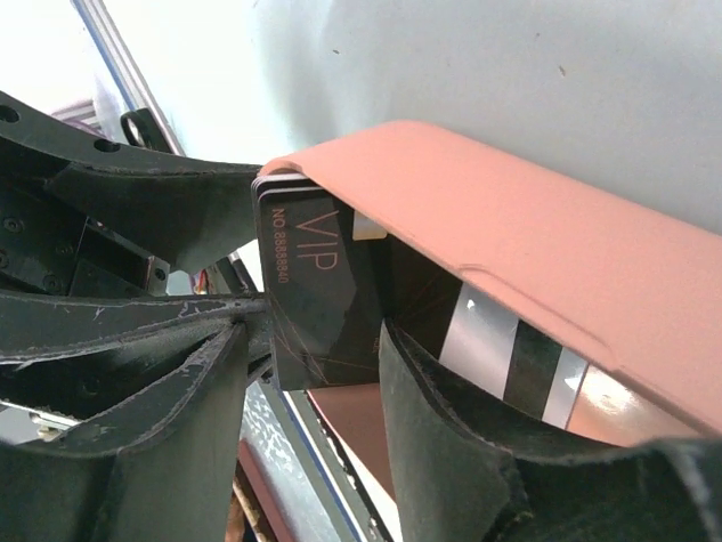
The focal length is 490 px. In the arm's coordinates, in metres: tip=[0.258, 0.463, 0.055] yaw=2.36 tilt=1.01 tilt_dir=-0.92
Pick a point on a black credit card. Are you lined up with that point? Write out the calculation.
Black credit card: pixel (315, 286)
Spot straight below the gripper: (417, 278)
Offset right in the picture ~ 0.001 m
Offset up in the picture ~ 0.021 m
Picture right, in the arm's axes = (cos(yaw), sin(yaw)) = (cos(2.36), sin(2.36)) = (-0.710, 0.704)
Picture up, in the arm's axes = (-sin(yaw), cos(yaw)) = (-0.704, -0.710)
Move = offset right * picture right + offset up * picture up = 0.001 * (-0.710, 0.704) + 0.021 * (-0.704, -0.710) = (-0.015, -0.014) m
Target = tip + move = (0.258, 0.463) + (-0.015, -0.014) = (0.243, 0.449) m
Length of the move = sqrt((-0.015)**2 + (-0.014)**2) = 0.021 m
Lined up (within 0.02 m)? 0.021 >= 0.02, so no
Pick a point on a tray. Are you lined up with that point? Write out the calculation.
Tray: pixel (540, 250)
Spot straight below the gripper: (417, 278)
Offset right in the picture ~ 0.049 m
Offset up in the picture ~ 0.063 m
Picture right, in the arm's axes = (cos(yaw), sin(yaw)) = (cos(2.36), sin(2.36)) = (-0.710, 0.704)
Picture up, in the arm's axes = (-sin(yaw), cos(yaw)) = (-0.704, -0.710)
Move = offset right * picture right + offset up * picture up = 0.049 * (-0.710, 0.704) + 0.063 * (-0.704, -0.710) = (-0.079, -0.010) m
Target = tip + move = (0.258, 0.463) + (-0.079, -0.010) = (0.179, 0.453) m
Length of the move = sqrt((-0.079)**2 + (-0.010)**2) = 0.080 m
Lined up (within 0.02 m)? 0.080 >= 0.02, so no
